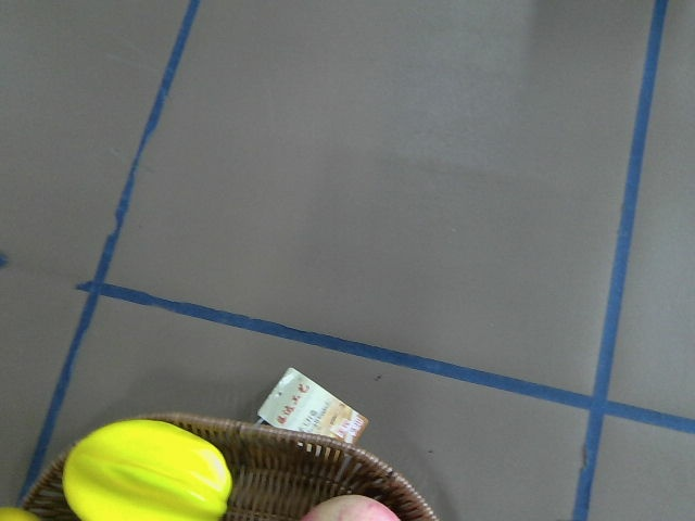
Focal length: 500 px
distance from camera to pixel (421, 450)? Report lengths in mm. 369
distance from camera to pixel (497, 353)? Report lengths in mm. 377
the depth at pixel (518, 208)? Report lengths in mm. 397
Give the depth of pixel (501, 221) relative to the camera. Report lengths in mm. 396
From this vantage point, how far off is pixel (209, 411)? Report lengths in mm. 387
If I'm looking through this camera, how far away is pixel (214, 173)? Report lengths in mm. 426
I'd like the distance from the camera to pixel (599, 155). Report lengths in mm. 399
